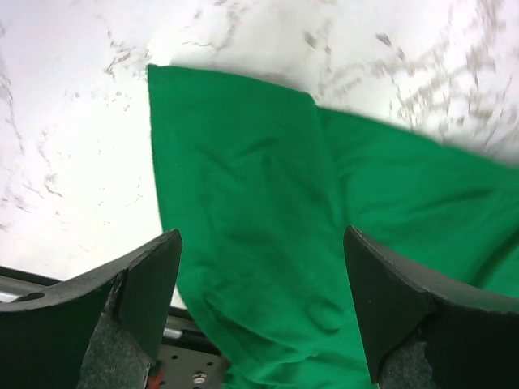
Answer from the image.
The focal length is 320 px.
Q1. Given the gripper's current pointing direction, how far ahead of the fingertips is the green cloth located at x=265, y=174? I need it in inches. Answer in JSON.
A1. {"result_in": 4.5}

